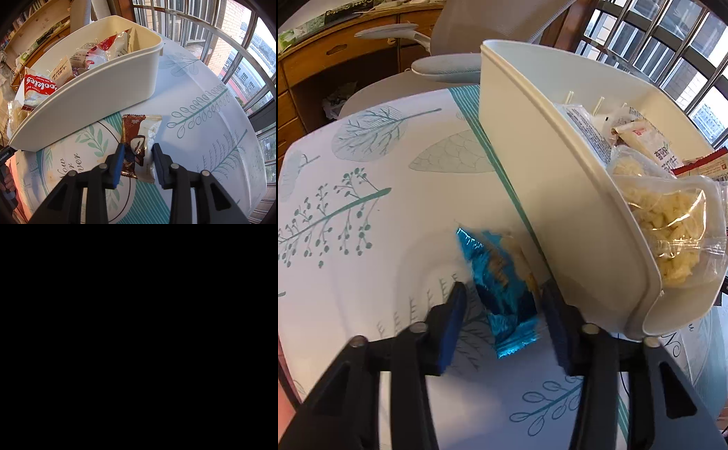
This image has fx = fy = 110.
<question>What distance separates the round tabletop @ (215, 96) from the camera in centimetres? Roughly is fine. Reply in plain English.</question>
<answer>Depth: 15 cm.</answer>
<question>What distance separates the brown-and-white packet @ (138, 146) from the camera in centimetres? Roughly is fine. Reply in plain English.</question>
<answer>Depth: 11 cm.</answer>
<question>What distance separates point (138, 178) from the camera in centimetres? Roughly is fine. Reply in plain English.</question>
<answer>Depth: 11 cm.</answer>
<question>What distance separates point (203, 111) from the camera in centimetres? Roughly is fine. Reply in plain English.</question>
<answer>Depth: 14 cm.</answer>
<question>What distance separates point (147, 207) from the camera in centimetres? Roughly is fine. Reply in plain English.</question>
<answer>Depth: 10 cm.</answer>
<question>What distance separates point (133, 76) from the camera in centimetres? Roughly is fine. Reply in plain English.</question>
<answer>Depth: 10 cm.</answer>
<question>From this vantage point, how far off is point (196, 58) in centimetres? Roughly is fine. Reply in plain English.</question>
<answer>The camera is 18 cm from point (196, 58).</answer>
